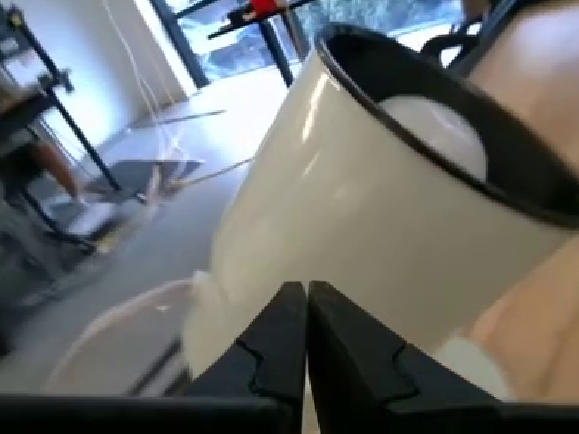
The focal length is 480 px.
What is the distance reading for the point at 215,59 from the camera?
4.54 metres

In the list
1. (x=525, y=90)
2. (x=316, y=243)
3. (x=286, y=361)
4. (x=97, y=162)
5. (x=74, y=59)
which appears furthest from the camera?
(x=74, y=59)

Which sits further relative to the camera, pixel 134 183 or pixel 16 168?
pixel 134 183

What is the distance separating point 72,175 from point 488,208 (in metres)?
3.30

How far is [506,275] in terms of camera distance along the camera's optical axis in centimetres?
14.1

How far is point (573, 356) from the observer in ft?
0.82

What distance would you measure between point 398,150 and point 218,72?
15.659ft

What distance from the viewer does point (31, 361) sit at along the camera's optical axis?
6.948 feet

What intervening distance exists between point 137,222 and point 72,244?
0.46m

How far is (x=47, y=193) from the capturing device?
10.481 ft

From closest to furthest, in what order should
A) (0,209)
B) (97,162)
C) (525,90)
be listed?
(525,90) < (0,209) < (97,162)

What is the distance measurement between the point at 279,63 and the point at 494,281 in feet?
9.90

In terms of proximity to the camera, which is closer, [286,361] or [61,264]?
[286,361]

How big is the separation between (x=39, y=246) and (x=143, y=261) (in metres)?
0.72

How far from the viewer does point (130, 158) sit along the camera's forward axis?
4.02 metres

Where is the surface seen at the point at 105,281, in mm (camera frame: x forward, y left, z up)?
(2470, 978, -343)

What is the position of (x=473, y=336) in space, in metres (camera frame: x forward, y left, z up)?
(0.283, -0.107, -0.069)

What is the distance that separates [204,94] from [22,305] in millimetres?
2828

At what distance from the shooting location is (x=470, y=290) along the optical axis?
0.14 m

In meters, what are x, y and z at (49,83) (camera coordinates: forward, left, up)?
(2.399, 1.248, 0.696)

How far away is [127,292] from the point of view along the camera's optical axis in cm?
228.4

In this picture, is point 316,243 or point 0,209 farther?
point 0,209

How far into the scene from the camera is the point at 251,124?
11.608 ft
